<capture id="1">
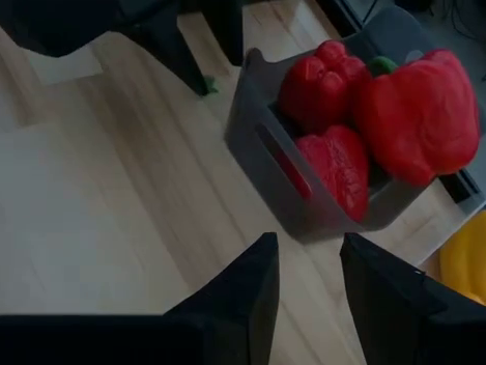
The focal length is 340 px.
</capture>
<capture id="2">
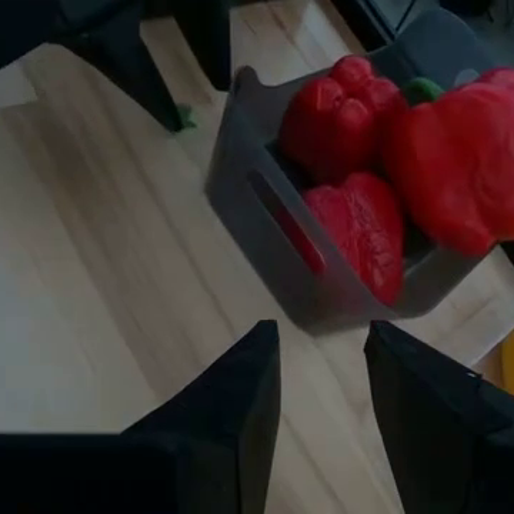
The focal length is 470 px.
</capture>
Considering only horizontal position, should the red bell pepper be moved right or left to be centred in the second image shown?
Left
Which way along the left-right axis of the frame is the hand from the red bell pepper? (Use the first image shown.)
Left
